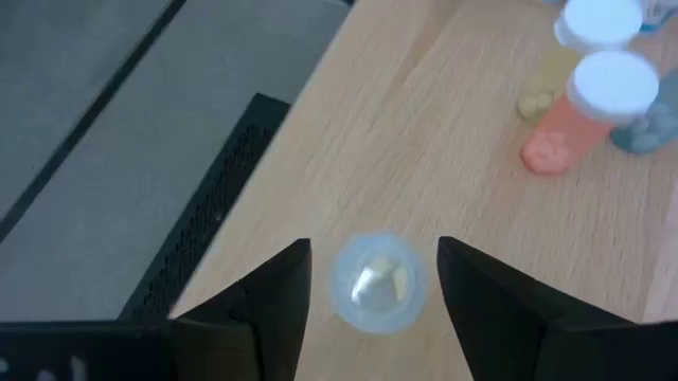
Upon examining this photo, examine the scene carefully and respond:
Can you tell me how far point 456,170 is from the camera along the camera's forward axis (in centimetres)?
18.0

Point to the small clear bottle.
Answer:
(374, 284)

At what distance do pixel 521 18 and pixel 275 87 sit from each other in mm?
1184

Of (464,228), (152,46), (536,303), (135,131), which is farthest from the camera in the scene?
(152,46)

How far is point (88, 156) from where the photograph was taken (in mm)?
1337

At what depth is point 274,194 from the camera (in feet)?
0.618

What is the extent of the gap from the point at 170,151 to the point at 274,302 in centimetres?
138.3

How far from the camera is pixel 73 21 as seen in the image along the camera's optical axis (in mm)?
1577

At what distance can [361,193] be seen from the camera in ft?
0.598

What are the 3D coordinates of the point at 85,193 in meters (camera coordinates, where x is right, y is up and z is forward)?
(-0.971, 0.008, 1.283)

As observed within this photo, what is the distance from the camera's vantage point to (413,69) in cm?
20.4

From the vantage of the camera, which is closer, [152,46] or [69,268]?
[69,268]

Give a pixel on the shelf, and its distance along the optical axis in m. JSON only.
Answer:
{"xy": [445, 137], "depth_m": 0.187}

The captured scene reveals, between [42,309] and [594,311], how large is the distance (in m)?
1.613

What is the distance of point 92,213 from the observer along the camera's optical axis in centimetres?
125.2

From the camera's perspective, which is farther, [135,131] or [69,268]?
[135,131]

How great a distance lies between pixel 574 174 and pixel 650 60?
0.264ft

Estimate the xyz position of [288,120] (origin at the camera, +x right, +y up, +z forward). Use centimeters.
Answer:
(-3.2, 4.4, 20.3)

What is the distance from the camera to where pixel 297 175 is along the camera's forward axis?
191 mm
